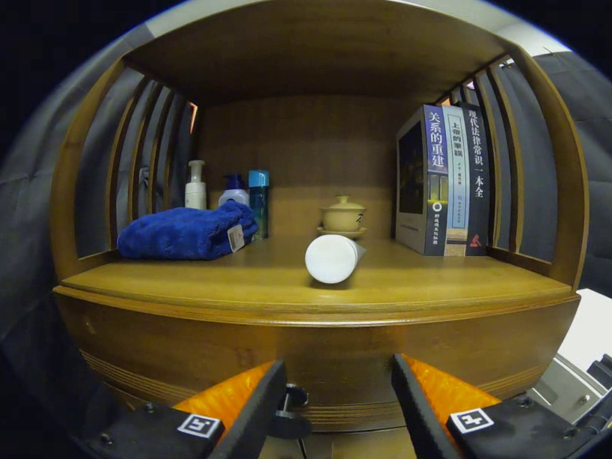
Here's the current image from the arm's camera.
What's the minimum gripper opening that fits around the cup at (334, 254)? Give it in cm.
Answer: 3.7 centimetres
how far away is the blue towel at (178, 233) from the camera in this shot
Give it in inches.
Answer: 9.5 inches
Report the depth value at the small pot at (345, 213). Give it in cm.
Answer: 40.5 centimetres
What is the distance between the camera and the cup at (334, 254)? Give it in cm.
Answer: 17.3 centimetres
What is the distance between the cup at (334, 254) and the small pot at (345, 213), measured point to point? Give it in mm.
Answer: 251 millimetres
